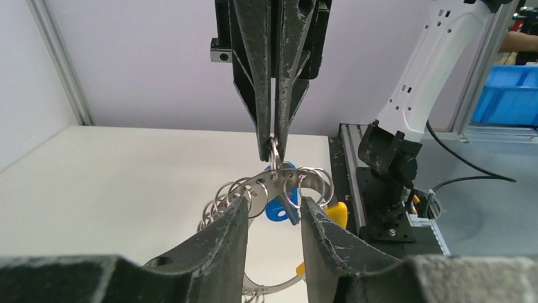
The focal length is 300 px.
Q1. Figure out the distance from the fingertips to the tiny blue-headed key.
A1. Looks like 20 millimeters.

